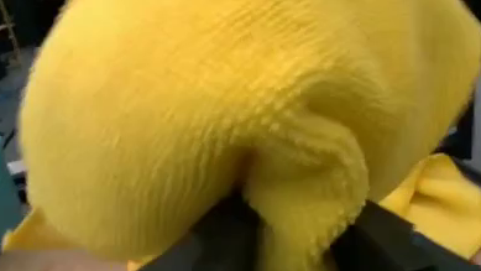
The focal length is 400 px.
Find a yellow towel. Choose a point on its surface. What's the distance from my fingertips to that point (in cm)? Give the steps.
Where the fingertips would meet: at (291, 205), depth ≈ 11.0 cm
Yellow towel: at (257, 64), depth ≈ 7.7 cm
Ahead = object depth - fingertip depth = 7.7 - 11.0 = -3.3 cm
Right of the fingertips ≈ -0.9 cm
Down from the fingertips ≈ -3.2 cm
Distance = √(ahead² + right² + down²) = √((-3.3)² + (-0.9)² + (-3.2)²) = 4.7 cm
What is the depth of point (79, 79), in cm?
8.7
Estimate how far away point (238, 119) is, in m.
0.075
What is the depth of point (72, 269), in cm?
42.3
